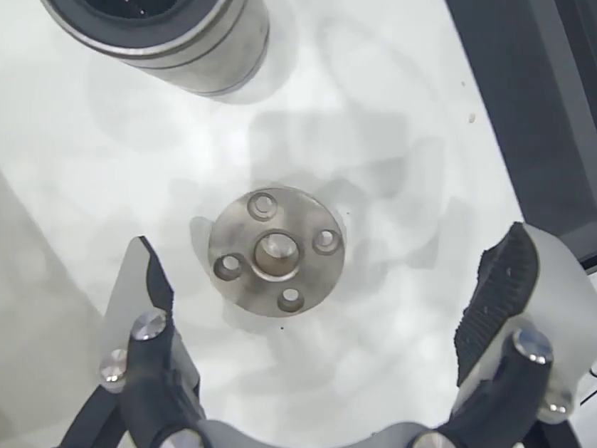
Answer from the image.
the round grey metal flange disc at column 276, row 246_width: 2 in.
